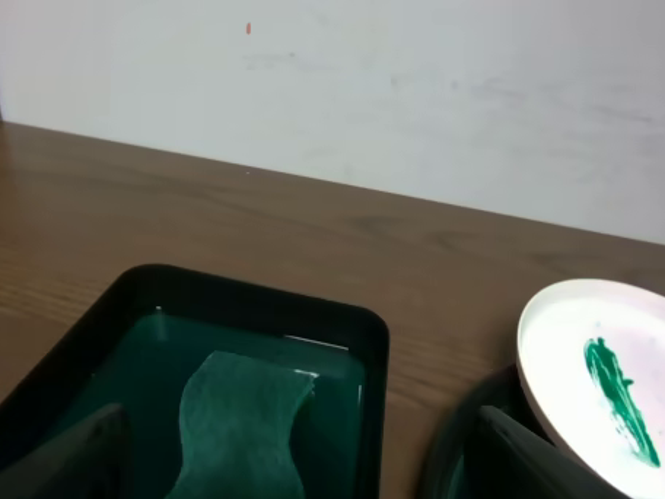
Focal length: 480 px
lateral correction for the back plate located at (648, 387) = Right.
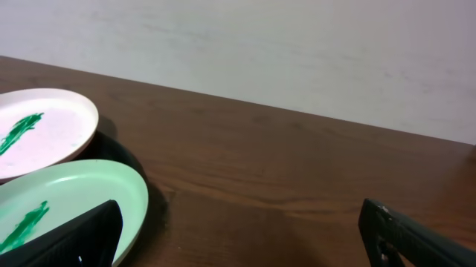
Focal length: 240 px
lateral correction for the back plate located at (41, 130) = Left.
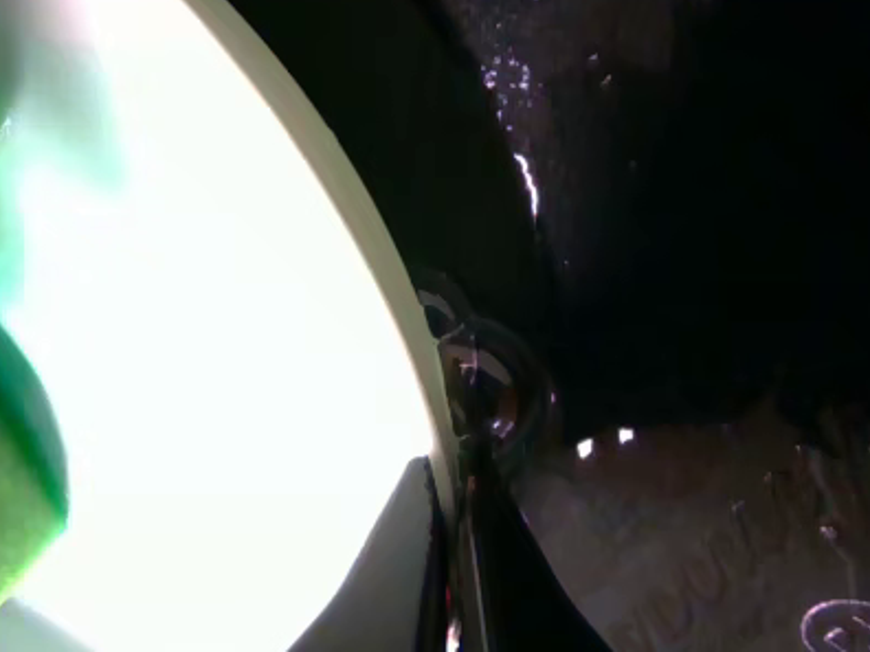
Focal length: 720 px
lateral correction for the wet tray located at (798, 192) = Right.
